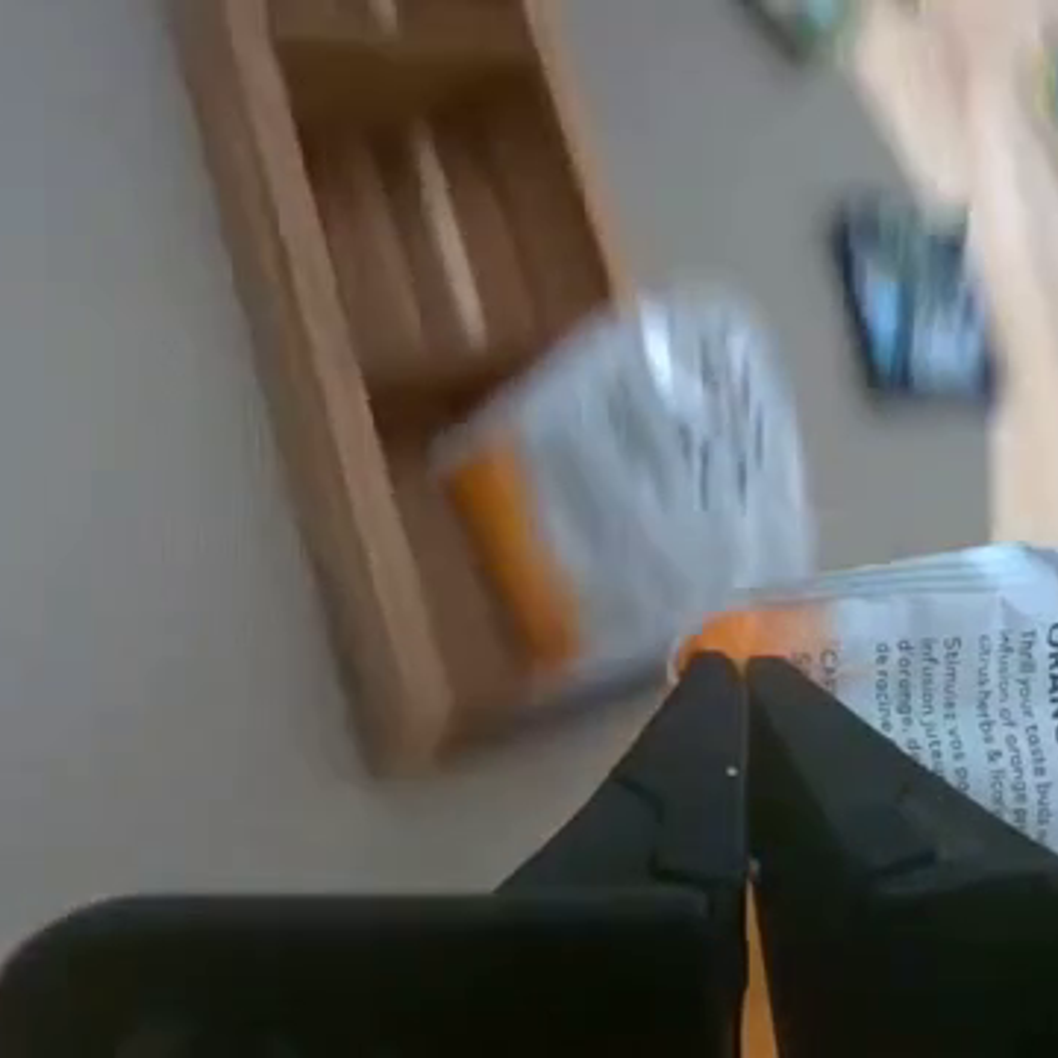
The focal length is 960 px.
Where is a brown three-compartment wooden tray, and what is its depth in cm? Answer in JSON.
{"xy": [424, 260], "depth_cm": 24.7}
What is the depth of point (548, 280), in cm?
24.6
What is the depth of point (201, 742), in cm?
20.1
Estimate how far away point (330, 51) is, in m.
0.20
